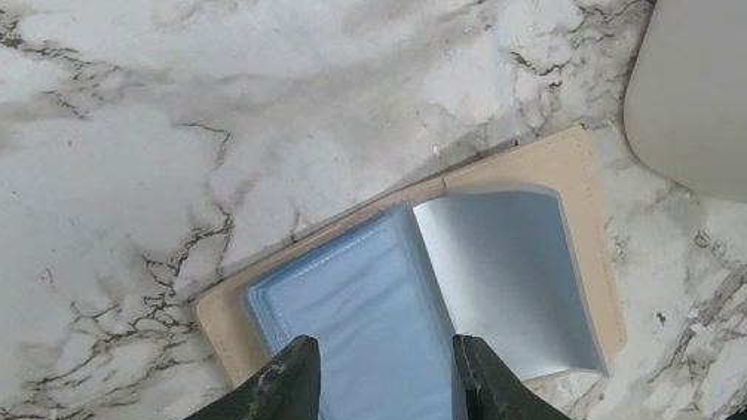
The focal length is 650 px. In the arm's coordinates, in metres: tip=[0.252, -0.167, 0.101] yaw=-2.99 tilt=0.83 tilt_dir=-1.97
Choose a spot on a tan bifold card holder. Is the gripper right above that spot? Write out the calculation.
Tan bifold card holder: at (596, 235)
Spot straight below the gripper: (285, 290)
Gap right in the picture ≈ 0.145 m
Gap up in the picture ≈ 0.007 m
Picture right, in the arm's axes = (cos(yaw), sin(yaw)) = (cos(-2.99), sin(-2.99)) = (-0.989, -0.151)
Picture up, in the arm's axes = (-sin(yaw), cos(yaw)) = (0.151, -0.989)
Move = gap right × picture right + gap up × picture up = 0.145 × (-0.989, -0.151) + 0.007 × (0.151, -0.989) = (-0.142, -0.029) m
Target = tip + move = (0.252, -0.167) + (-0.142, -0.029) = (0.110, -0.196) m
Distance to move = √((-0.142)² + (-0.029)²) = 0.145 m
Lined up (within 0.02 m)? 0.145 ≥ 0.02, so no
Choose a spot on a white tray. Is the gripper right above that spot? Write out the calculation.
White tray: at (719, 55)
Spot straight below the gripper: (285, 290)
Gap right in the picture ≈ 0.164 m
Gap up in the picture ≈ 0.081 m
Picture right, in the arm's axes = (cos(yaw), sin(yaw)) = (cos(-2.99), sin(-2.99)) = (-0.989, -0.151)
Picture up, in the arm's axes = (-sin(yaw), cos(yaw)) = (0.151, -0.989)
Move = gap right × picture right + gap up × picture up = 0.164 × (-0.989, -0.151) + 0.081 × (0.151, -0.989) = (-0.150, -0.105) m
Target = tip + move = (0.252, -0.167) + (-0.150, -0.105) = (0.102, -0.272) m
Distance to move = √((-0.150)² + (-0.105)²) = 0.183 m
Lined up (within 0.02 m)? 0.183 ≥ 0.02, so no
